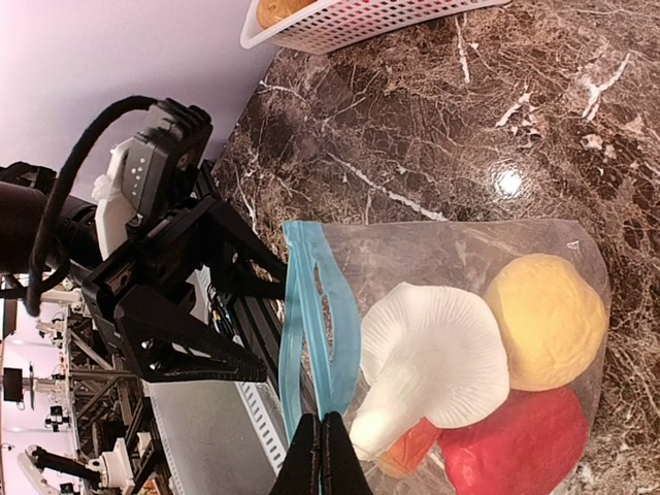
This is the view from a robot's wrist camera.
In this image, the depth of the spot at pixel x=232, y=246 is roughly 22.0 cm.
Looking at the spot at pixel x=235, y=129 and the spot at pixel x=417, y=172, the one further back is the spot at pixel x=235, y=129.
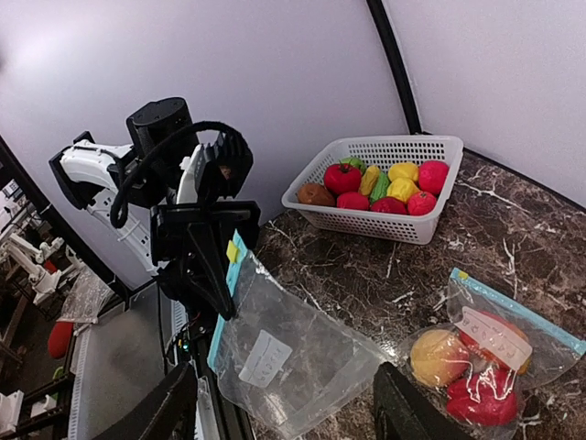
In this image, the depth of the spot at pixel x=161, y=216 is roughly 24.4 cm.
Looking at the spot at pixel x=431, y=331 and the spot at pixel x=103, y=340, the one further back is the spot at pixel x=103, y=340.
